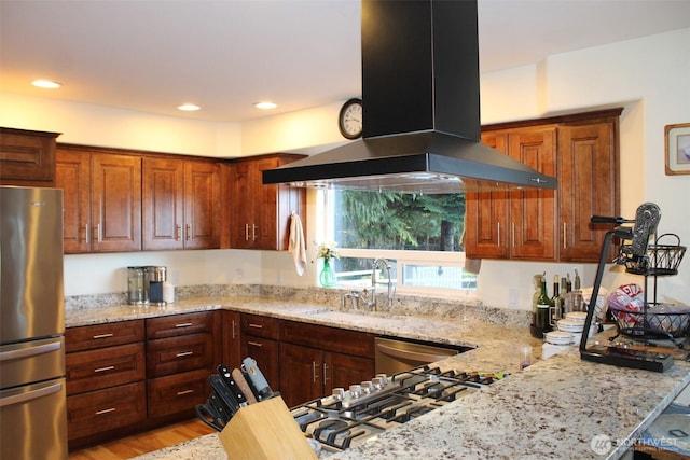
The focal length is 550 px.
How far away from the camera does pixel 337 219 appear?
16.5 feet

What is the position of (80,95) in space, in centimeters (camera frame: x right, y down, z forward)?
(-194, -99, 405)

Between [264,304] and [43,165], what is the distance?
202 cm

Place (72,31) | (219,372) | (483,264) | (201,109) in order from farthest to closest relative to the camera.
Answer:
(201,109) > (483,264) > (72,31) > (219,372)

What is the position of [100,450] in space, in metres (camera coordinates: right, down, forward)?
(-1.75, 1.59, 3.98)

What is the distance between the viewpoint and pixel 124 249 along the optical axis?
4.45m

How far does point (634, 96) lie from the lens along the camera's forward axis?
2861 mm

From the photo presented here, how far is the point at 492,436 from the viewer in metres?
1.33

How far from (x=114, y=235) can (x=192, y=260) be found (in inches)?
39.2

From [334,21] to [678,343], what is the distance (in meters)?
2.02

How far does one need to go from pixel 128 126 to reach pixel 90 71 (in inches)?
44.4

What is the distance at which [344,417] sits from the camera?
183cm

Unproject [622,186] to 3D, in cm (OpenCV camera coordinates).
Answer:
(152, -24, 303)

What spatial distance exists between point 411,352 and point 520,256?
0.87m

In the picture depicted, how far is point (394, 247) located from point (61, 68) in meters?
2.68

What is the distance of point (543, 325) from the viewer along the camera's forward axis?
3.17 metres

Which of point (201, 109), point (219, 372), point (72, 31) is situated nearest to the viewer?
point (219, 372)

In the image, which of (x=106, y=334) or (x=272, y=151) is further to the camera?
(x=272, y=151)

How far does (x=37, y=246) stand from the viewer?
11.1 ft

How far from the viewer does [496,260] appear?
137 inches

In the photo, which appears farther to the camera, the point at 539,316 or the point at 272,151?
the point at 272,151

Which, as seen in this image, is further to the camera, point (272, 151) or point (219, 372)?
point (272, 151)

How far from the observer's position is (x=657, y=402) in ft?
5.10
